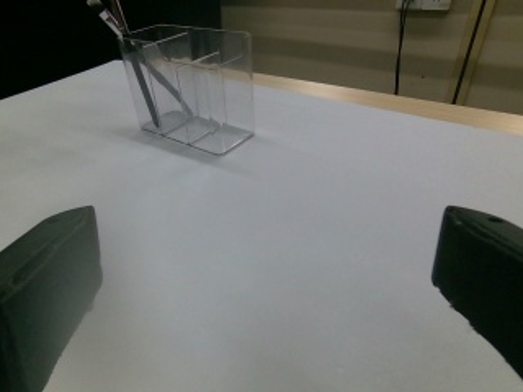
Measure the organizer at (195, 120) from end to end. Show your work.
True span ≈ 12.2 cm
Opposite edges: (185, 27), (190, 145)
Apparent span = √((190 - 185)² + (145 - 27)²) = 118 px
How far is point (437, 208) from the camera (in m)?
0.26
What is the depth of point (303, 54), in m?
1.54
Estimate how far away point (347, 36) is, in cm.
140.6
